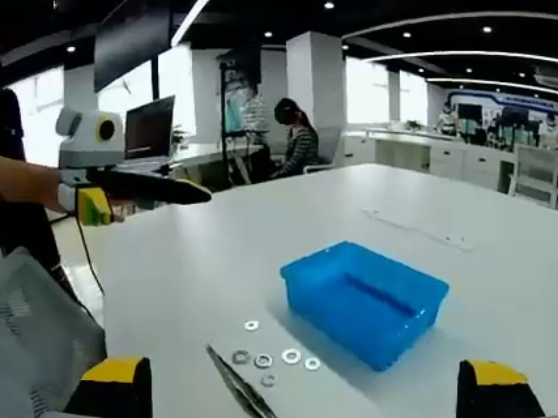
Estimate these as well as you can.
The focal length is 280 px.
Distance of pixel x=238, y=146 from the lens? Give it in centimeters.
243.5

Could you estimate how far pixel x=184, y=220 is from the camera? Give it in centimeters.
69.2

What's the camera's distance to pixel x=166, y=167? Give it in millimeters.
902

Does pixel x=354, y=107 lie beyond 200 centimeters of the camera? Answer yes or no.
Yes.

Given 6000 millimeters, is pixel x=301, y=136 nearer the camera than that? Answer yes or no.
Yes.

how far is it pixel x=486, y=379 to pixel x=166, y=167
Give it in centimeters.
98.1

